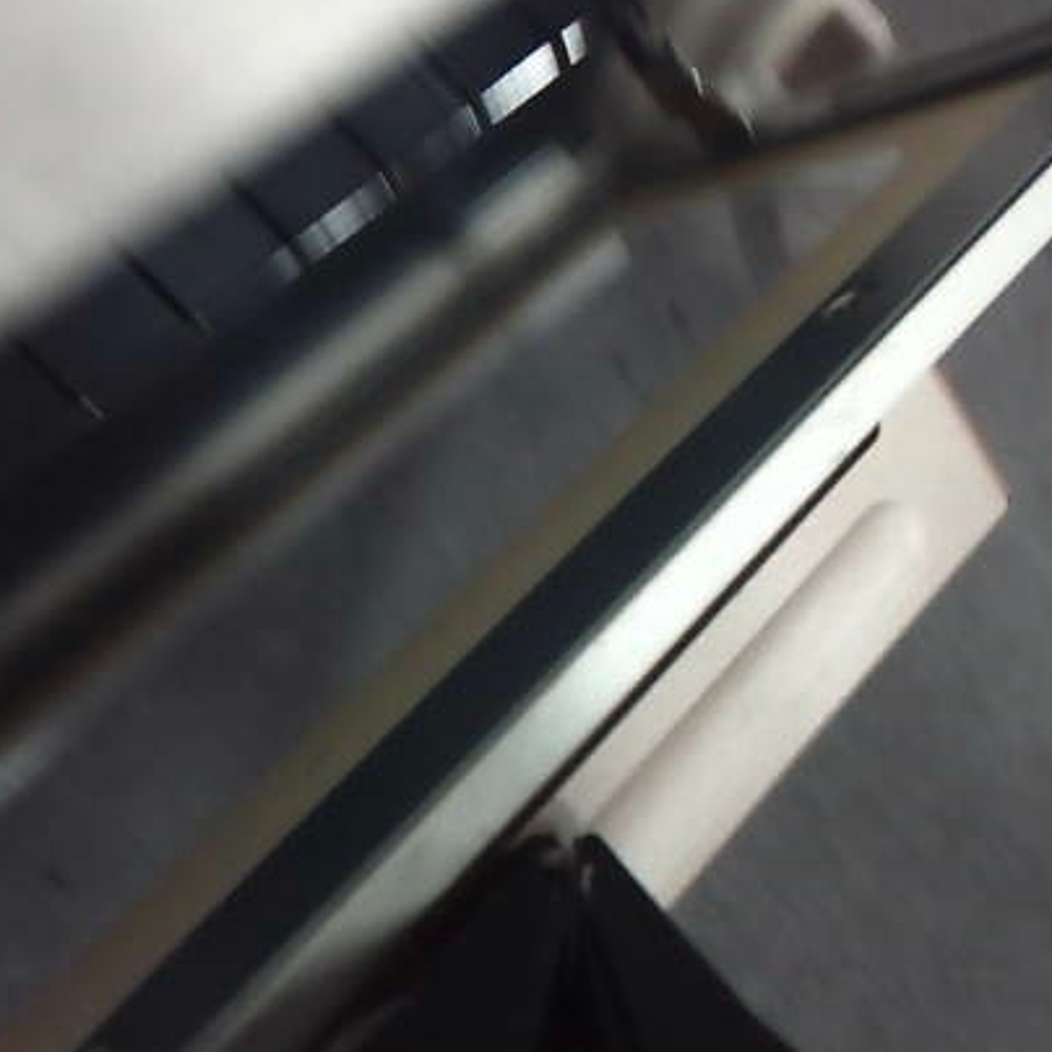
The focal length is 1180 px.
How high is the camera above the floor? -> The camera is at 11.7 inches.
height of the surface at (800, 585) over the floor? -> It's 6.3 inches up.
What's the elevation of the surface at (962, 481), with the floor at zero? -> It's 6.0 inches up.
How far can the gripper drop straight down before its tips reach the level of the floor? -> The drop is 6.9 inches.
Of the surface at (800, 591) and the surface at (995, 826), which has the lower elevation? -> It's the surface at (995, 826).
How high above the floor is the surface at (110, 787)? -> It's 0.0 inches up.
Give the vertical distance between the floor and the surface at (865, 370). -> Its height is 7.8 inches.
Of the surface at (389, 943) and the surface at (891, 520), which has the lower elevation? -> The surface at (891, 520) is lower.
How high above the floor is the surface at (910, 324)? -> Its height is 7.8 inches.
